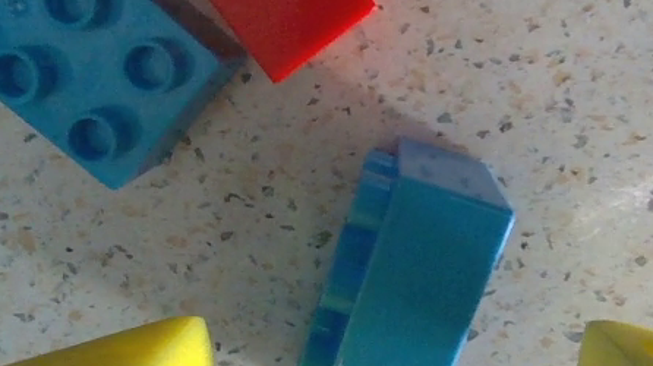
Query: If the larger blue lego located at [44, 22] and the small blue lego located at [401, 333] were packed in a box in reverse order from how the photo shows them, which side would the larger blue lego located at [44, 22] be on, right or left?
Result: right
Query: Of the larger blue lego located at [44, 22] and the small blue lego located at [401, 333], how many sit further left in the photo than the small blue lego located at [401, 333]: none or one?
Result: one
Query: Cutting away the image from the top down, is the larger blue lego located at [44, 22] gone before the small blue lego located at [401, 333]?
Result: yes
